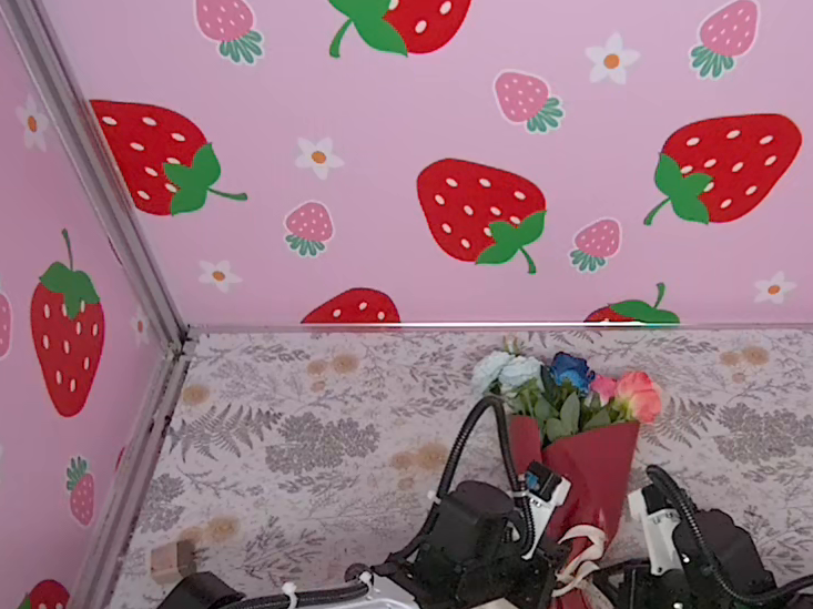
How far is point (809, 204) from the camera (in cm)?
111.7
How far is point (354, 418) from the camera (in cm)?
113.5
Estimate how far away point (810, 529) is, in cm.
102.6
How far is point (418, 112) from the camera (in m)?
1.009
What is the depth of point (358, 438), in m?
1.114
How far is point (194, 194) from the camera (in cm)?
109.5
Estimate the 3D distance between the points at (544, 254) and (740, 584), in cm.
63.4
